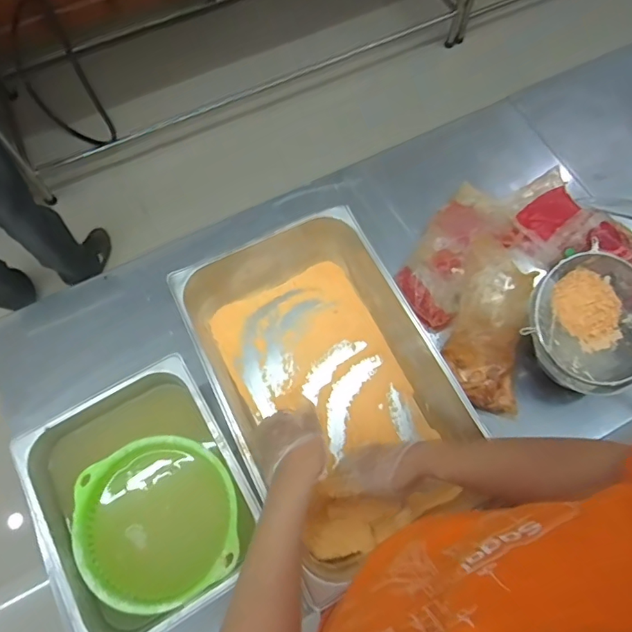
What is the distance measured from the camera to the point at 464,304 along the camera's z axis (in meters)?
0.874

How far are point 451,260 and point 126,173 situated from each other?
173.8cm

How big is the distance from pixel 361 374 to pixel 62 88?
6.207ft

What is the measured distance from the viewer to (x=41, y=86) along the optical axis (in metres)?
2.008

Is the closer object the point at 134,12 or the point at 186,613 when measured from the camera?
the point at 186,613

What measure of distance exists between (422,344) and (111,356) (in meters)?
0.553

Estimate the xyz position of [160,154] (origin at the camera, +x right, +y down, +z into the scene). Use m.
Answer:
(-0.727, -0.757, 2.303)

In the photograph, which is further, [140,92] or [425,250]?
[140,92]

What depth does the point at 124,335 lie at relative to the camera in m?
0.912

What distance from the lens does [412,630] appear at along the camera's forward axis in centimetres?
33.5

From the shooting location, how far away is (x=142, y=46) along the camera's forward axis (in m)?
2.293

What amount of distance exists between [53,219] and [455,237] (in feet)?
4.350

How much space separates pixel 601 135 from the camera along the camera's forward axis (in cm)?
107.5

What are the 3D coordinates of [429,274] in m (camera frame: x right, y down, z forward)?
(0.211, -0.077, 0.914)

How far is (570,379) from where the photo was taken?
31.04 inches

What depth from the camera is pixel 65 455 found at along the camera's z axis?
732mm

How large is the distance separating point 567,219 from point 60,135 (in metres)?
2.156

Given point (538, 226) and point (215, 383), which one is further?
point (538, 226)

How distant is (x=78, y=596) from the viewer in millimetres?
634

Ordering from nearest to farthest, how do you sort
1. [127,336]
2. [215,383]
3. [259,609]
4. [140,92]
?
[259,609] → [215,383] → [127,336] → [140,92]

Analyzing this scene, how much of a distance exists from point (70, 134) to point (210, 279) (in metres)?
1.733

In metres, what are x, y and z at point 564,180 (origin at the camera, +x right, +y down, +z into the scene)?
(0.522, -0.285, 1.030)

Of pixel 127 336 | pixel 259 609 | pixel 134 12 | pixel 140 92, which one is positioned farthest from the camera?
pixel 140 92
